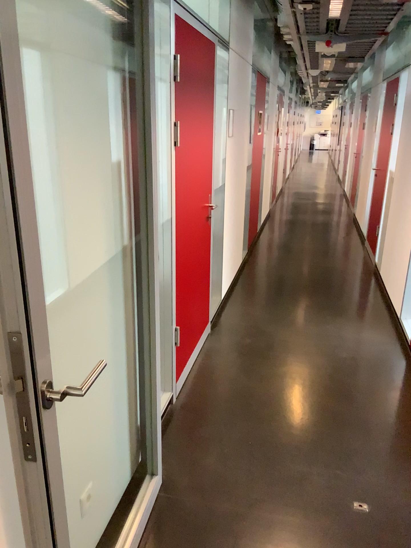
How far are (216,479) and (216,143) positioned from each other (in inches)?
88.0

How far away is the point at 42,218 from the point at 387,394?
2.46 m

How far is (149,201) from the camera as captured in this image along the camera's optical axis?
1685 millimetres

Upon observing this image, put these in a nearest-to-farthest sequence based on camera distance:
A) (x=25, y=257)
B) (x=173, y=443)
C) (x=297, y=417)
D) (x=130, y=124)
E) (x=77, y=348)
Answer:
(x=25, y=257), (x=77, y=348), (x=130, y=124), (x=173, y=443), (x=297, y=417)

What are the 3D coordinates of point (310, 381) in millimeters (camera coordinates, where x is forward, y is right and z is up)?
(2996, 694, -742)

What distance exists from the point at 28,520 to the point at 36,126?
97 centimetres

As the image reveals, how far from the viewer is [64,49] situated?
1.23m

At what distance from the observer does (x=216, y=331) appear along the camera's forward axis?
366cm

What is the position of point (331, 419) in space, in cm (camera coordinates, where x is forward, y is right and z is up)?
(260, 73, -86)

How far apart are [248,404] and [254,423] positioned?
19cm

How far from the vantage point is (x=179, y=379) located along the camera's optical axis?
2.88m

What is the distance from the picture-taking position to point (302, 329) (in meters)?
3.74

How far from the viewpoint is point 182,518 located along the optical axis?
1950 mm

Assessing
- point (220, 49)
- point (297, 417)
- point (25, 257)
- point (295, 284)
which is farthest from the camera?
point (295, 284)

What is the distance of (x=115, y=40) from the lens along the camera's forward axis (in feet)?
4.96

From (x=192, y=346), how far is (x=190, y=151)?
1.31 metres

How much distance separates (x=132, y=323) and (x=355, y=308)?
2.89 metres

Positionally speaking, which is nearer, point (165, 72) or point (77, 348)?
point (77, 348)

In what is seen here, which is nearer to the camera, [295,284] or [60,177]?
[60,177]

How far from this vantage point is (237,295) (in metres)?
4.41

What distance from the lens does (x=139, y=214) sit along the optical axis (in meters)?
1.67

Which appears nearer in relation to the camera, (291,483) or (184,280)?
(291,483)

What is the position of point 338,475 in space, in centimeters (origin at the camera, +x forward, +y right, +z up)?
(220, 64, -100)
